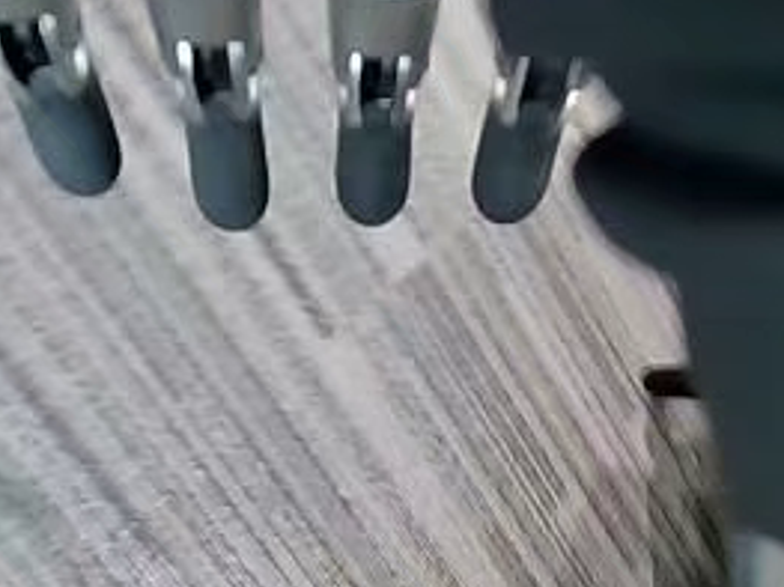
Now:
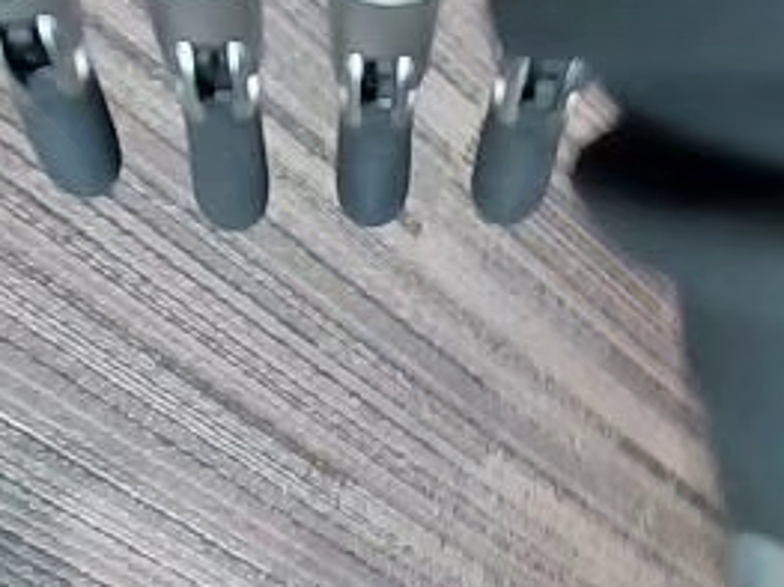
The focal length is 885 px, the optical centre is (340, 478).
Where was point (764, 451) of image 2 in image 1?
on the gripper
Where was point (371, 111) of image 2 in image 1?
on the gripper
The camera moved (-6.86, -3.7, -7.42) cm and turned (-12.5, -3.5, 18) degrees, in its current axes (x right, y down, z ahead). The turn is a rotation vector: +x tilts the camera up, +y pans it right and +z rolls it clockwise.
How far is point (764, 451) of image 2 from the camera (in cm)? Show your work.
Same point in image 1: it moves with the camera, so can't triangulate
Depth ~ 7.2 cm
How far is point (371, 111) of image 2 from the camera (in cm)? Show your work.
Same point in image 1: it moves with the camera, so can't triangulate
Depth ~ 14.2 cm
